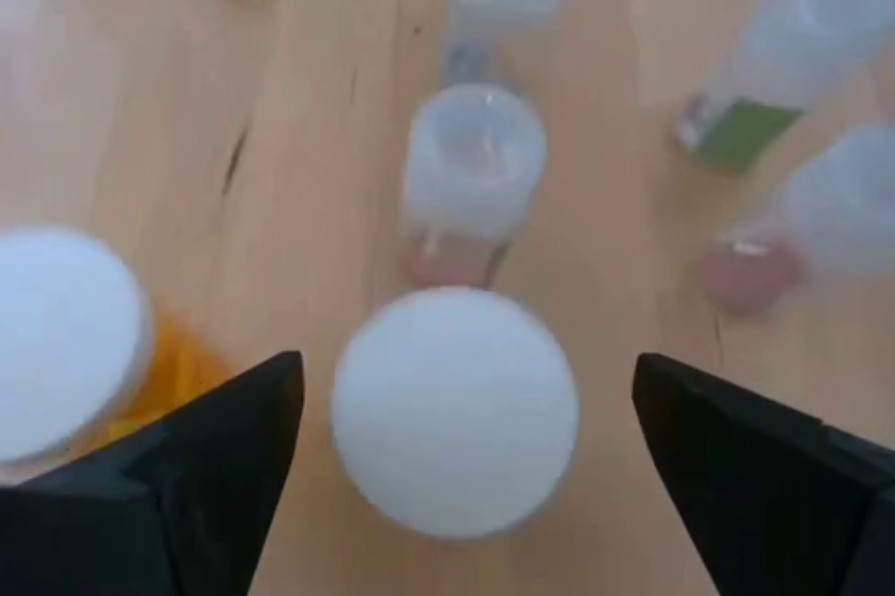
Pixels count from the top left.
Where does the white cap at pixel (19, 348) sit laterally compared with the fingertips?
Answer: That's 7.9 centimeters left.
